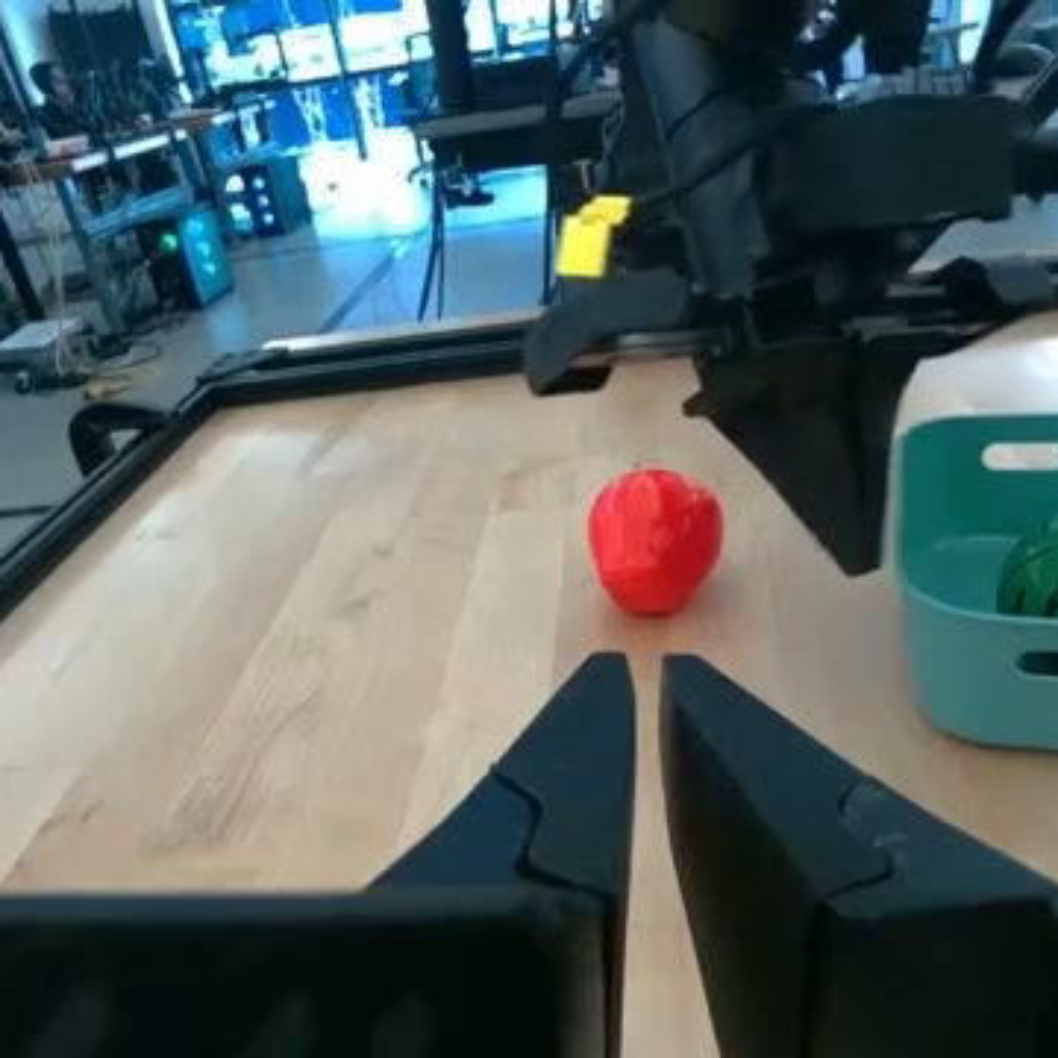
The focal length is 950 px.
Determine whether the red fruit at (x=656, y=518) is narrower than 9 centimeters. Reply YES or NO. YES
Estimate depth: the red fruit at (x=656, y=518). 40.7 centimeters
